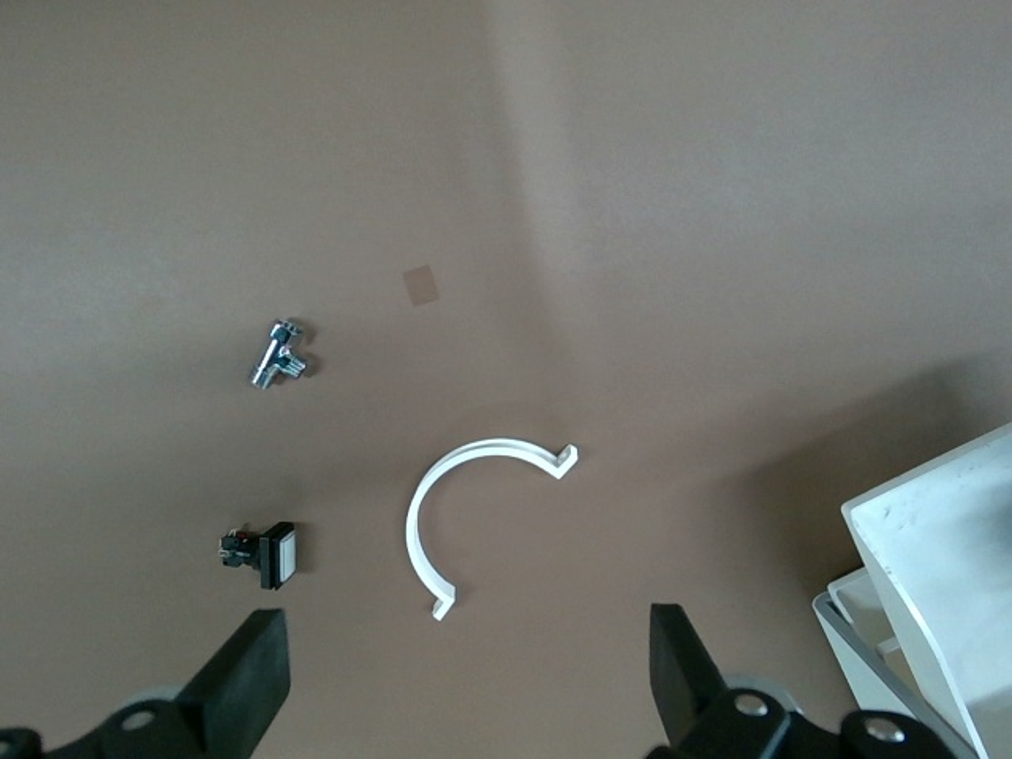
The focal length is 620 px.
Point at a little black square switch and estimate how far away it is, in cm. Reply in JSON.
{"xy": [264, 551], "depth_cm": 53.0}
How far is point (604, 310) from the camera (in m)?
0.520
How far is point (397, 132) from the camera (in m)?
0.485
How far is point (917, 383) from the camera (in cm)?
54.2
